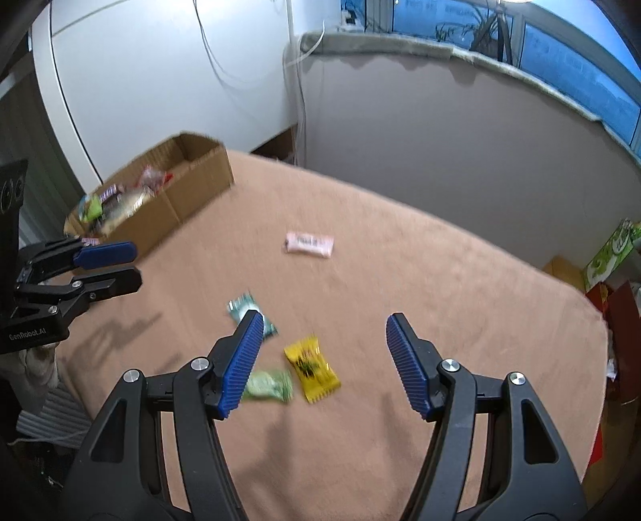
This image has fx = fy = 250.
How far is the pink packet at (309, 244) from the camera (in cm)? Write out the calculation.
True span ≈ 5.1 cm
Edge pixels: (285, 240), (333, 248)
Span in the image = √((333 − 285)² + (248 − 240)²) = 49 px
Distance from the camera = focal length × true span ÷ span in the image = 250 × 5.1 ÷ 49 = 26.0 cm
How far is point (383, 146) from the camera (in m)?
0.67
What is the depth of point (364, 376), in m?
0.17
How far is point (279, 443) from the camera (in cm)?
13.9
